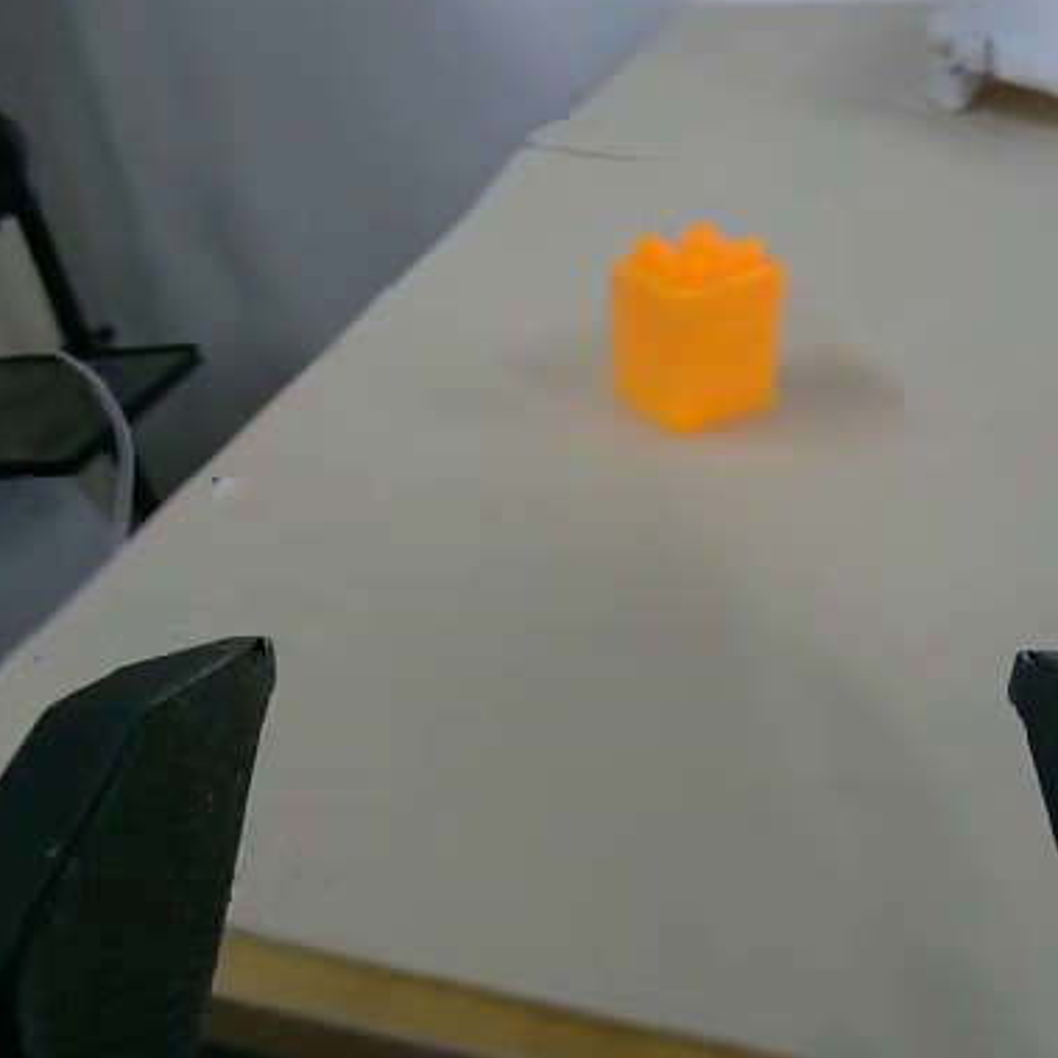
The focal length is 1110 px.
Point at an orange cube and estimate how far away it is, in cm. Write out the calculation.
Location: (696, 325)
Opposite edges: (696, 224), (696, 431)
Span in pixels = 431 - 224 = 207 px
Physical span: about 5.7 cm
Depth = focal length * physical span / span in pixels = 1110 * 5.7 / 207 = 30.6 cm
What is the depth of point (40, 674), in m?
0.24
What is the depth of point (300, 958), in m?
0.18
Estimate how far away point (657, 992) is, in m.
0.17
